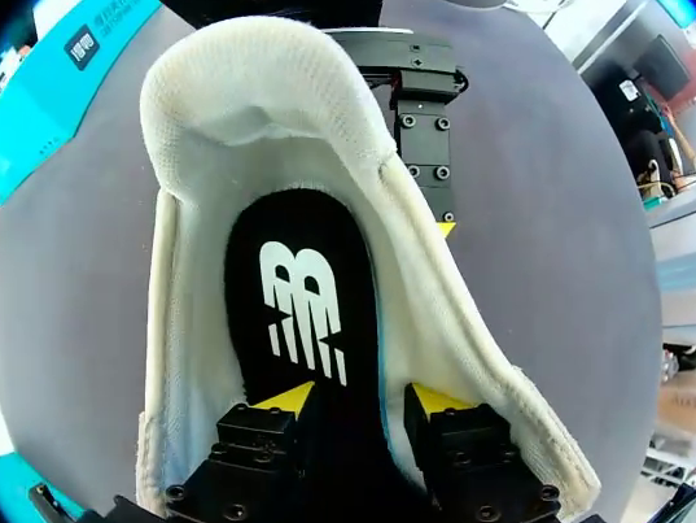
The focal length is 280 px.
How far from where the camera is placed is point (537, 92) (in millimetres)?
187

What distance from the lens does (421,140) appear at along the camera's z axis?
0.093m

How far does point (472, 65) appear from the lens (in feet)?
0.611

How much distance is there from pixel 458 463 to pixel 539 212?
0.571 ft

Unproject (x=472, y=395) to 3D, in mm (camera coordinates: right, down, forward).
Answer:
(39, 42, 73)

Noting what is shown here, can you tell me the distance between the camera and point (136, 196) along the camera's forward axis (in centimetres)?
14.9

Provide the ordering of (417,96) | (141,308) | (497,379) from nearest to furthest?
(497,379), (417,96), (141,308)

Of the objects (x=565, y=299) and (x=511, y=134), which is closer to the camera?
(x=565, y=299)

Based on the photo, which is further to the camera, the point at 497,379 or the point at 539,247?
the point at 539,247

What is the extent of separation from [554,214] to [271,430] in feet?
0.700

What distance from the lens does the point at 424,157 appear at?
0.309 ft

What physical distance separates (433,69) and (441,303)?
8.1 centimetres

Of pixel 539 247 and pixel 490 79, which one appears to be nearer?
pixel 539 247

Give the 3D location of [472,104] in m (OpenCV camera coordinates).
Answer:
(0.095, -0.125, 0.174)

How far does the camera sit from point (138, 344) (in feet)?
0.427

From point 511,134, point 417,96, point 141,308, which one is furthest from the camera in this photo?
point 511,134

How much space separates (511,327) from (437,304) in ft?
0.340

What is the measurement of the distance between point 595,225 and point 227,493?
0.279 m

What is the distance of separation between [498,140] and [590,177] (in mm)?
111

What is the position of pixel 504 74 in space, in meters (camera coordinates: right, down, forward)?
(0.147, -0.186, 0.188)

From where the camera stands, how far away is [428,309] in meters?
0.075

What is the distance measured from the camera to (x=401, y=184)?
6.7 cm

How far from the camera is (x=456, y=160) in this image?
16.1cm
